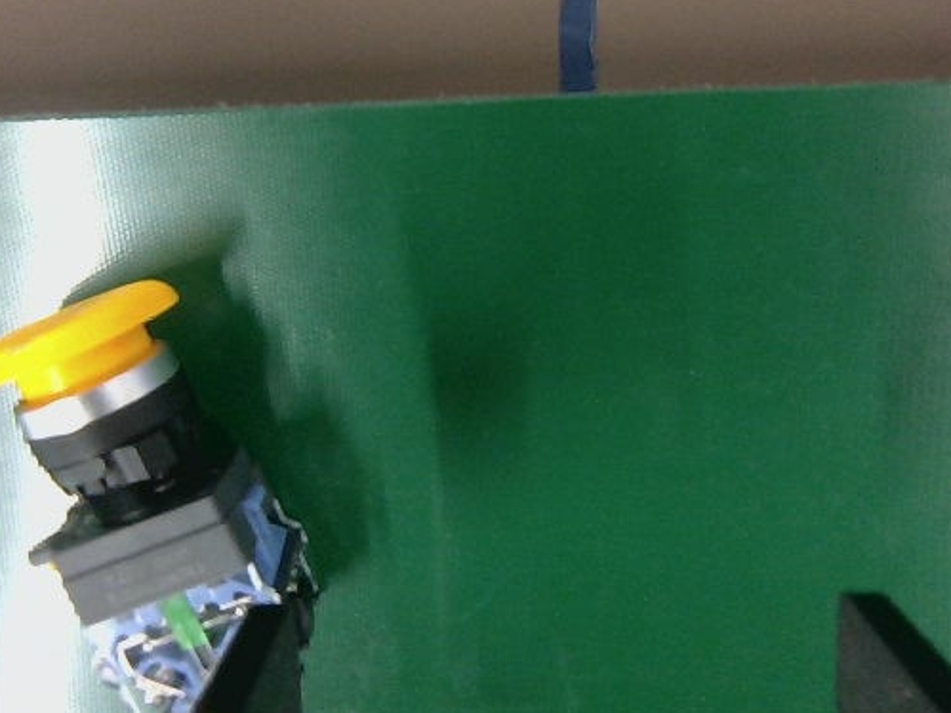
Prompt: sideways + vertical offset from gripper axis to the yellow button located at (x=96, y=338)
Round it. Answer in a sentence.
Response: The gripper should go 0.08 m to the left and 0.05 m up.

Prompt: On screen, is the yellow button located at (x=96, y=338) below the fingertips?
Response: No.

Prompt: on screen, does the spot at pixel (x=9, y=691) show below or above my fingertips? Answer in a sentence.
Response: The spot at pixel (x=9, y=691) appears below the fingertips in the photo.

